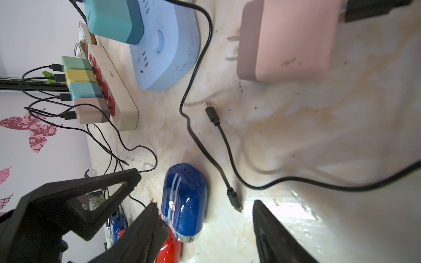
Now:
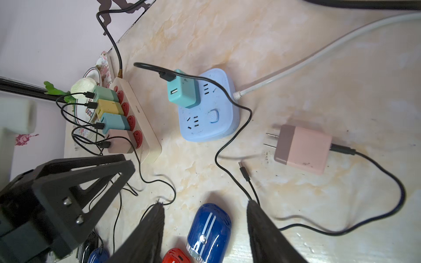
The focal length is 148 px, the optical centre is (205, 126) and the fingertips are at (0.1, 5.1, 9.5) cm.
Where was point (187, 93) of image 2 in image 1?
[110, 13]
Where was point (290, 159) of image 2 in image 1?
[259, 65]
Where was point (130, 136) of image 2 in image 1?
[101, 103]
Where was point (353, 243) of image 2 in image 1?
[397, 197]
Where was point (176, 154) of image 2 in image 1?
[149, 113]
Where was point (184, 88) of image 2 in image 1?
[103, 7]
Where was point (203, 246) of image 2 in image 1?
[172, 213]
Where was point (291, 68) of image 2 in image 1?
out of view
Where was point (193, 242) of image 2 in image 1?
[165, 209]
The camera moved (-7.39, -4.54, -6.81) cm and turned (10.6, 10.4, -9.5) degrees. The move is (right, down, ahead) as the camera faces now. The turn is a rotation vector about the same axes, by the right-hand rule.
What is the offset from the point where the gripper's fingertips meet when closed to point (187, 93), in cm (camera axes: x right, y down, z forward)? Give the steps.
In image 1: (110, 13)
Lens distortion: small
With the camera's turn undone = (110, 13) rotated by (-10.6, -10.4, 9.5) degrees = (102, 25)
Parallax in x = 102 − 187 = -85 px
Pixels from centre = 102 − 205 = -103 px
Depth = (focal length × move right − pixels from centre × move ahead) / parallax = (148 × (-7.39) − (-103) × (-6.81)) / (-85) = (-1093.72 − 701.43) / (-85) = -1795.15 / (-85) = 21.1 cm
Right of the camera ≈ -2.6 cm
Down from the camera ≈ -4.5 cm
From the fingertips = (right, down, depth) − fingertips = (-2.6, -4.5, 21.1) − (0.1, 5.1, 9.5) = (-2.7, -9.6, 11.6) cm
Between the fingers? no
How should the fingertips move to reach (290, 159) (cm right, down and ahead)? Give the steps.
In image 1: (259, 65)
Lens distortion: small
With the camera's turn undone = (259, 65) rotated by (-10.6, -10.4, 9.5) degrees = (234, 104)
Parallax in x = 234 − 290 = -56 px
Pixels from centre = 234 − 205 = 29 px
Depth = (focal length × move right − pixels from centre × move ahead) / parallax = (148 × (-7.39) − 29 × (-6.81)) / (-56) = (-1093.72 − (-197.49)) / (-56) = -896.23 / (-56) = 16.0 cm
Right of the camera ≈ 9.3 cm
Down from the camera ≈ 3.3 cm
From the fingertips = (right, down, depth) − fingertips = (9.3, 3.3, 16.0) − (0.1, 5.1, 9.5) = (9.2, -1.8, 6.5) cm
Between the fingers? no
